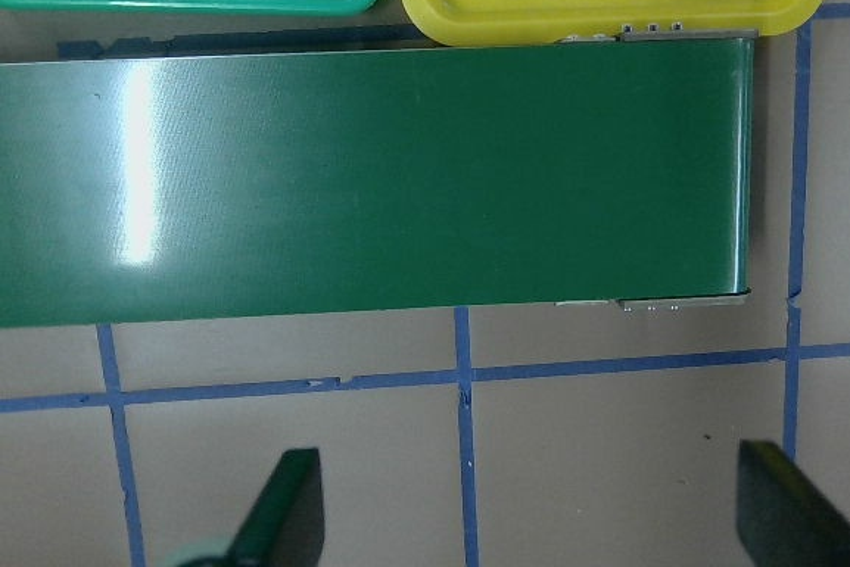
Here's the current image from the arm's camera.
If the gripper moves 60 centimeters in the direction it points, is it still short of the belt near <369, 177>, or not?
no
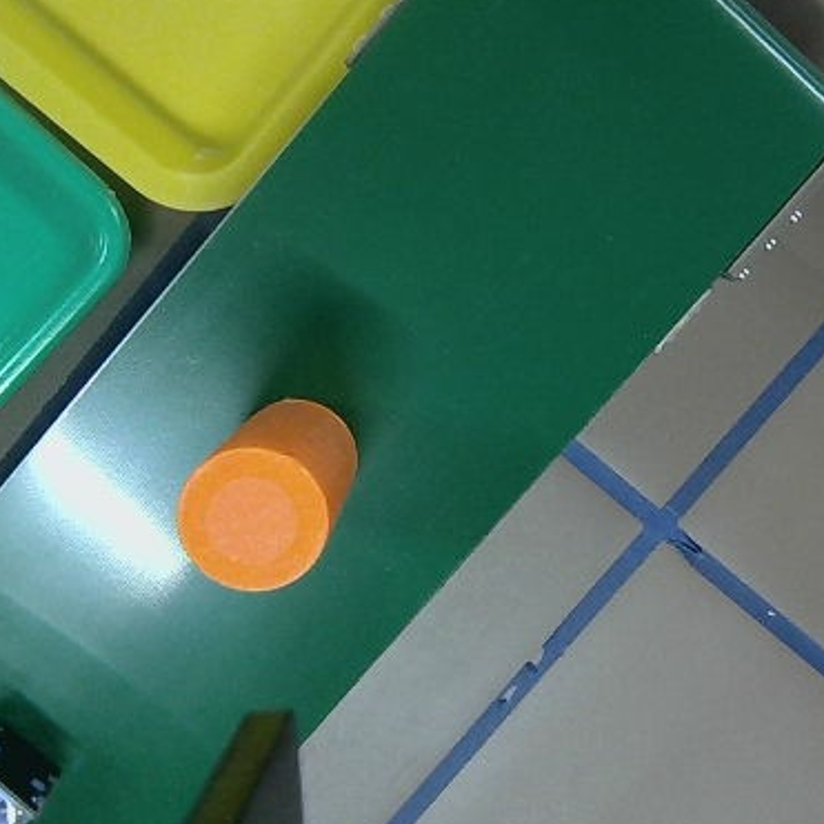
If the gripper moves 26 centimeters in the direction it points, is it still short of the upright orange cylinder near <265, 496>, or not?
no
